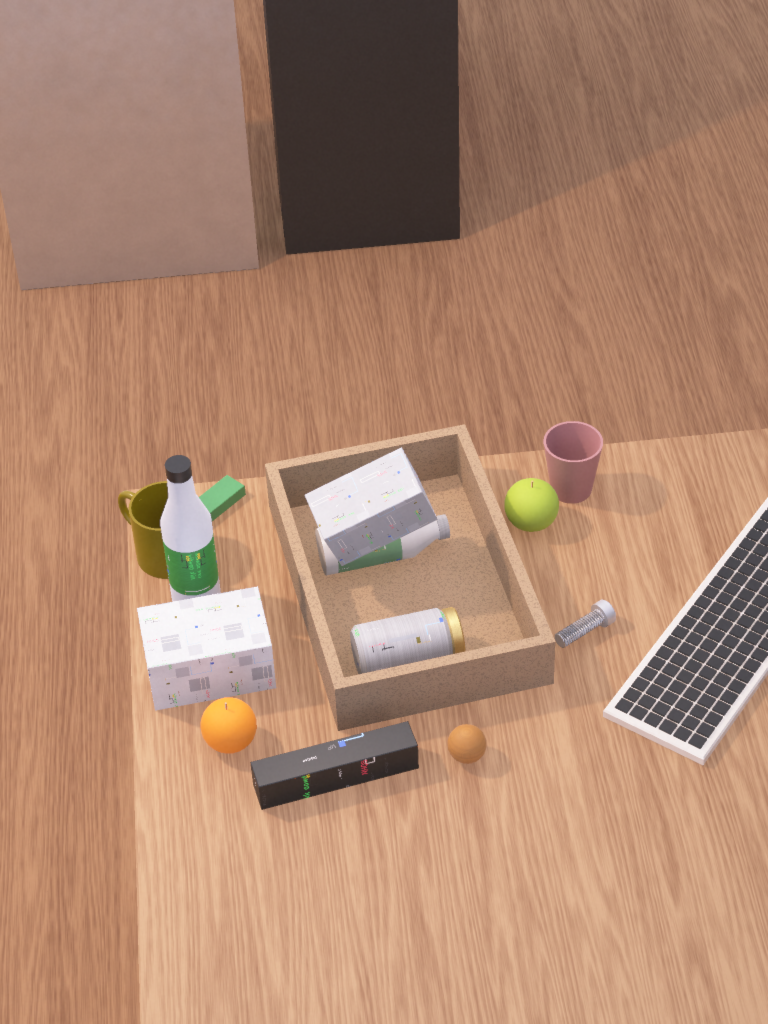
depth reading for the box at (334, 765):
234 centimeters.
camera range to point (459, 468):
269 centimeters.
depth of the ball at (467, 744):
236 centimeters.
